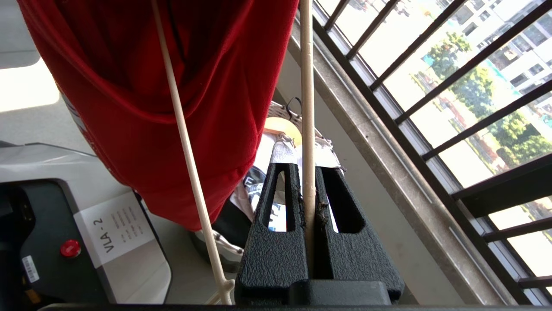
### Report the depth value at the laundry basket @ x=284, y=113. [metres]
Somewhere near 0.680 meters.

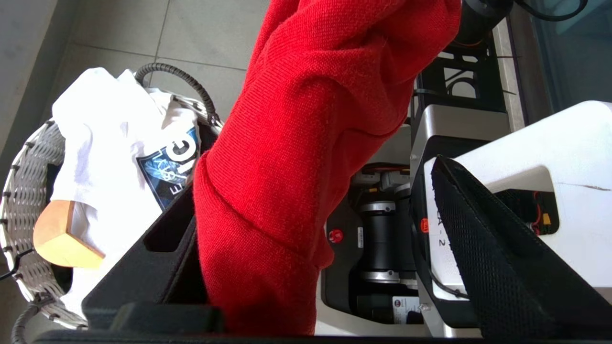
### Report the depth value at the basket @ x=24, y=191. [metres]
Somewhere near 0.466 meters.

